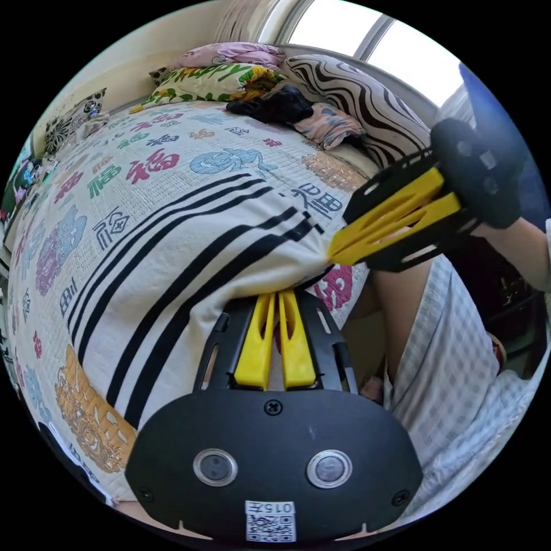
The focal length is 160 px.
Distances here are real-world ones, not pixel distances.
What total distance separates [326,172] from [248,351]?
45.6 cm

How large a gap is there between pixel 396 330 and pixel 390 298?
0.062m

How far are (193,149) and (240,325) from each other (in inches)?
16.96

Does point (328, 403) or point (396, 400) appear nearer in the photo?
point (328, 403)

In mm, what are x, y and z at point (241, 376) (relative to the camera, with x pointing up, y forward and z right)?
(-41, 61, -15)

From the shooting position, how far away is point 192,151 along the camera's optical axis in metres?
0.272

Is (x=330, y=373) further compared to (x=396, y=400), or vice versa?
(x=396, y=400)

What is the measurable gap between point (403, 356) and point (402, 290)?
0.116 meters

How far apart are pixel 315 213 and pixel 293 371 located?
10.92 inches

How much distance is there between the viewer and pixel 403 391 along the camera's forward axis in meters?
0.159

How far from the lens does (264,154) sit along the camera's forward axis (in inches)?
12.82

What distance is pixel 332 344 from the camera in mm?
74

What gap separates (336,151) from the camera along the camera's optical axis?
1.438 feet

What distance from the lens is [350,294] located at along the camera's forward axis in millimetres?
266

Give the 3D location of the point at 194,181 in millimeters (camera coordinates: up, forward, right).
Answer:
(184, 239, -153)

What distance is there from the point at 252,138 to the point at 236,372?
0.544 meters

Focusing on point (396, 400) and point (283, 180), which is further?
point (283, 180)

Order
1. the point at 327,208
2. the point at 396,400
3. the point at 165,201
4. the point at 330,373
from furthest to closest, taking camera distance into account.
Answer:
the point at 327,208
the point at 165,201
the point at 396,400
the point at 330,373

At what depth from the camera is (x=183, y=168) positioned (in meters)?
0.246

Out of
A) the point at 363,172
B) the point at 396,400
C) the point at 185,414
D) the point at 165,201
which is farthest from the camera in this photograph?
the point at 363,172

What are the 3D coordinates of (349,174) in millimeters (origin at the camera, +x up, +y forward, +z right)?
(322, 397, 216)

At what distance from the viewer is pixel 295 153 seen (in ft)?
1.208

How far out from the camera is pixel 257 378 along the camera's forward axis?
6.1 cm
